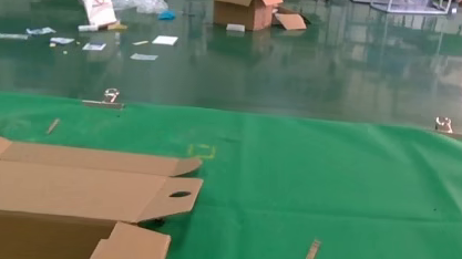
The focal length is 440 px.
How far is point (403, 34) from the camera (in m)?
4.349
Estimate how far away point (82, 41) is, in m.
3.631
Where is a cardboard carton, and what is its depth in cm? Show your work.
Position in the image: (246, 8)
Opposite edges: (214, 5), (272, 10)
Size in pixels = sqrt((272 - 214)**2 + (10 - 5)**2) = 58 px
Actual size ~ 58.4 cm
Depth = focal length * actual size / size in pixels = 440 * 58.4 / 58 = 443.0 cm
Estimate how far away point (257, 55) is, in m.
3.653
